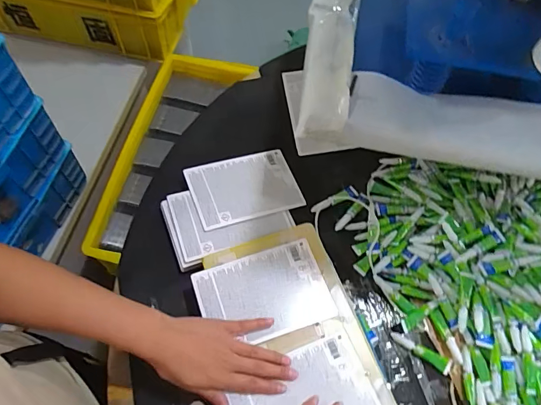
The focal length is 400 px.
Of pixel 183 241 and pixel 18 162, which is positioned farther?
pixel 18 162

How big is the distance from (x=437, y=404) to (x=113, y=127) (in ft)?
3.014

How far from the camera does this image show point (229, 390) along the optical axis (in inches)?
17.99

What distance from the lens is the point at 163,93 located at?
3.337 ft

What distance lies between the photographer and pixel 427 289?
22.29 inches

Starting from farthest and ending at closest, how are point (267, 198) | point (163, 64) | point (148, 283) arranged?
point (163, 64) > point (267, 198) > point (148, 283)

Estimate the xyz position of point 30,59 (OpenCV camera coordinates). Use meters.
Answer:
(-0.620, -0.369, 1.031)

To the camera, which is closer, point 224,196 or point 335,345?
point 335,345

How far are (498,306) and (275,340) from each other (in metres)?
0.308

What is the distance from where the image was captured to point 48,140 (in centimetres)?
68.7

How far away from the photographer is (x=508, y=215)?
0.603 metres

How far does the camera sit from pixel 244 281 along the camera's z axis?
53.4 cm

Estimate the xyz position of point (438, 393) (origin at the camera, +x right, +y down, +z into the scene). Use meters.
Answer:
(0.219, 0.249, 0.515)

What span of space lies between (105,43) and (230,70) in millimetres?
323

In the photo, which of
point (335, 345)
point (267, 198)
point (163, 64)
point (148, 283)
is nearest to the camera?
point (335, 345)

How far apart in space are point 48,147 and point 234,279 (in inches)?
16.68

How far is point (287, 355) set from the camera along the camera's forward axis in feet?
1.596

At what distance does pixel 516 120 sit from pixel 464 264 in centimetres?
20.2

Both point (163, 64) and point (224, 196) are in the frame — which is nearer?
point (224, 196)

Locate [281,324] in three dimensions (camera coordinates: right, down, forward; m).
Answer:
(0.014, 0.157, 0.508)

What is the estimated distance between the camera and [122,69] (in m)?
1.030

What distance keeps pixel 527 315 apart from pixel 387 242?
201 millimetres

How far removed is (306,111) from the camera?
0.535 m
